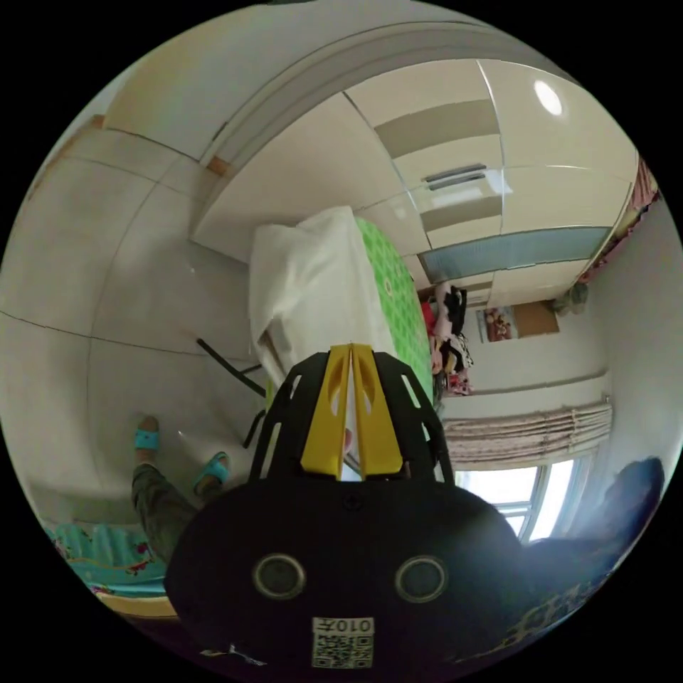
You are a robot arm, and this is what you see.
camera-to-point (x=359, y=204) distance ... 2.8 ft
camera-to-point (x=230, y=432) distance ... 3.5 ft
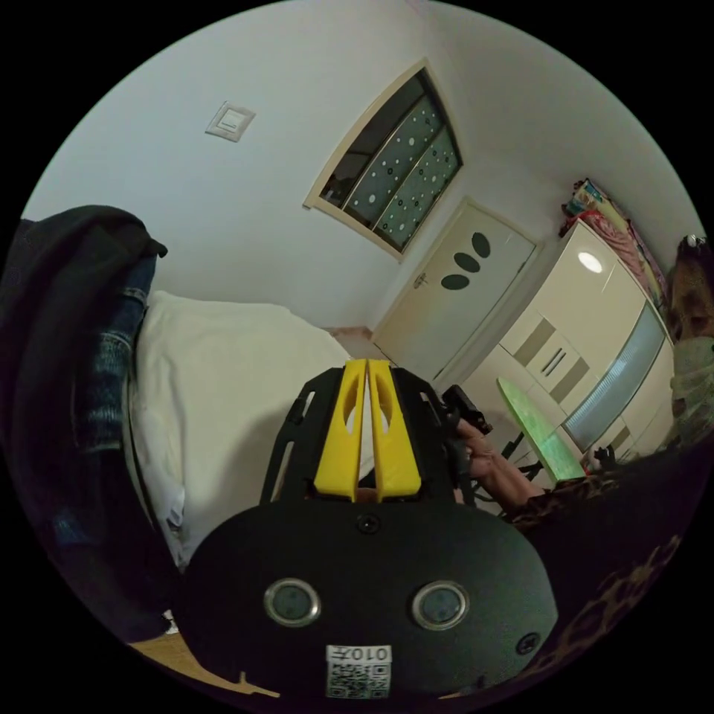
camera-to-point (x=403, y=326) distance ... 9.3 ft
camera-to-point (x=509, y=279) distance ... 6.4 ft
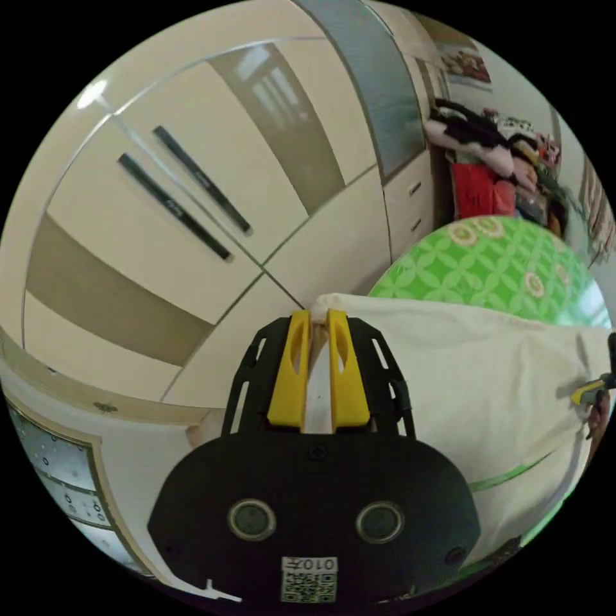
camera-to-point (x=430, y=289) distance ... 1.3 ft
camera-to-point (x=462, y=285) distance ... 1.2 ft
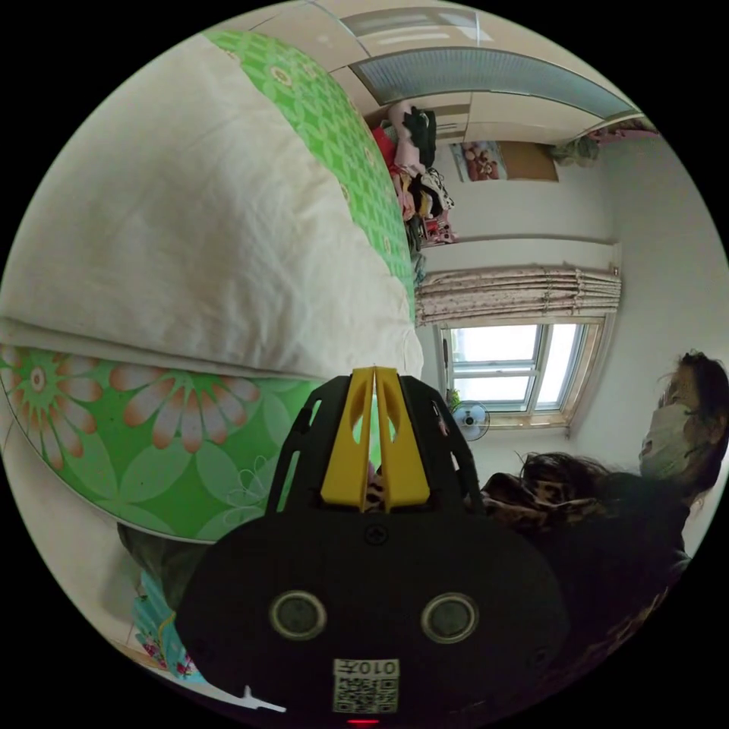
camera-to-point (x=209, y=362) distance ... 0.5 ft
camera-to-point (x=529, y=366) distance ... 9.8 ft
